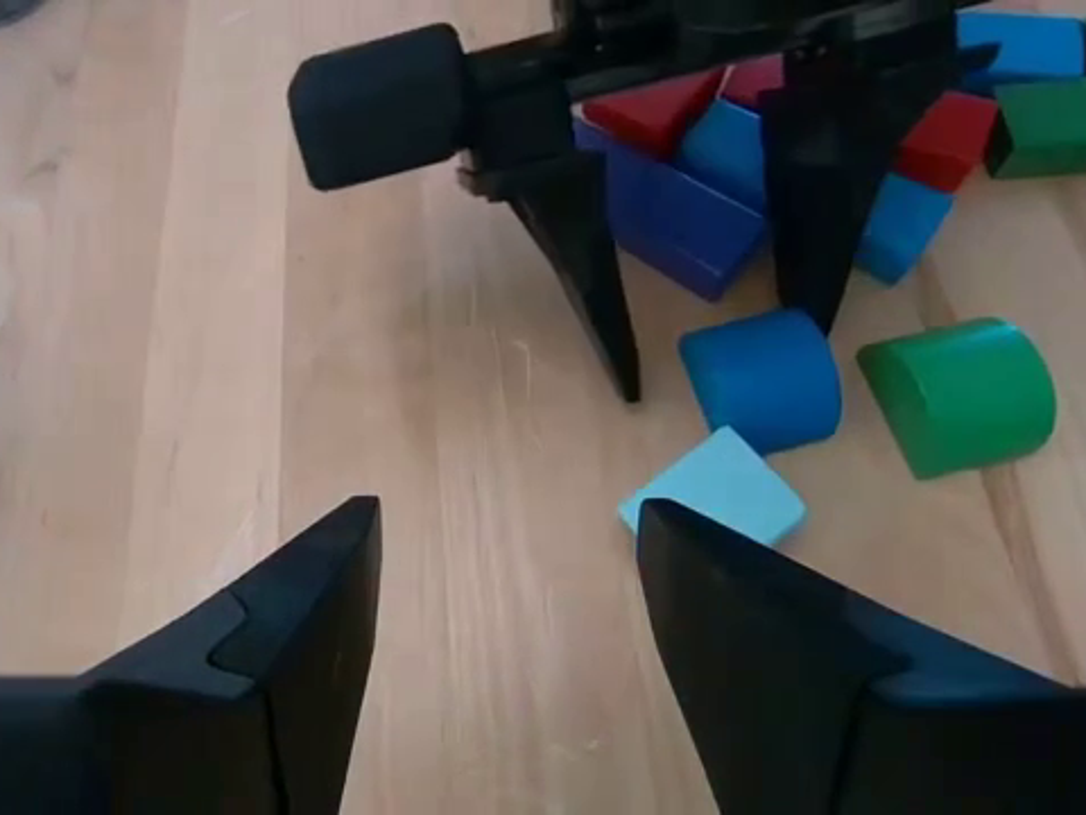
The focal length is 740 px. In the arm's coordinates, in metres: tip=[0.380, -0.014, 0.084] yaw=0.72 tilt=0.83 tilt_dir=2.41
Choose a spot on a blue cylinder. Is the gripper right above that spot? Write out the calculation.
Blue cylinder: at (761, 358)
Going straight down, the gripper lands at: (528, 646)
Offset right in the image ≈ 0.064 m
Offset up in the image ≈ 0.066 m
Image right, in the arm's axes = (cos(yaw), sin(yaw)) = (cos(0.72), sin(0.72)) = (0.752, 0.659)
Image up, in the arm's axes = (-sin(yaw), cos(yaw)) = (-0.659, 0.752)
Move = offset right * image right + offset up * image up = 0.064 * (0.752, 0.659) + 0.066 * (-0.659, 0.752) = (0.005, 0.092) m
Target = tip + move = (0.380, -0.014) + (0.005, 0.092) = (0.385, 0.078) m
Length of the move = sqrt(0.005^2 + 0.092^2) = 0.092 m
Lined up (within 0.02 m)? 0.092 >= 0.02, so no
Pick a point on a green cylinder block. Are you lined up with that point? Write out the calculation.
Green cylinder block: at (962, 385)
Going straight down, the gripper lands at: (528, 646)
Offset right in the image ≈ 0.111 m
Offset up in the image ≈ 0.055 m
Image right, in the arm's axes = (cos(yaw), sin(yaw)) = (cos(0.72), sin(0.72)) = (0.752, 0.659)
Image up, in the arm's axes = (-sin(yaw), cos(yaw)) = (-0.659, 0.752)
Move = offset right * image right + offset up * image up = 0.111 * (0.752, 0.659) + 0.055 * (-0.659, 0.752) = (0.047, 0.115) m
Target = tip + move = (0.380, -0.014) + (0.047, 0.115) = (0.427, 0.101) m
Length of the move = sqrt(0.047^2 + 0.115^2) = 0.124 m
Lined up (within 0.02 m)? 0.124 >= 0.02, so no
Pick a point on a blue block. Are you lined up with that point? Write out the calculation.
Blue block: at (720, 478)
Going straight down, the gripper lands at: (528, 646)
Offset right in the image ≈ 0.049 m
Offset up in the image ≈ 0.035 m
Image right, in the arm's axes = (cos(yaw), sin(yaw)) = (cos(0.72), sin(0.72)) = (0.752, 0.659)
Image up, in the arm's axes = (-sin(yaw), cos(yaw)) = (-0.659, 0.752)
Move = offset right * image right + offset up * image up = 0.049 * (0.752, 0.659) + 0.035 * (-0.659, 0.752) = (0.014, 0.059) m
Target = tip + move = (0.380, -0.014) + (0.014, 0.059) = (0.394, 0.045) m
Length of the move = sqrt(0.014^2 + 0.059^2) = 0.061 m
Lined up (within 0.02 m)? 0.061 >= 0.02, so no
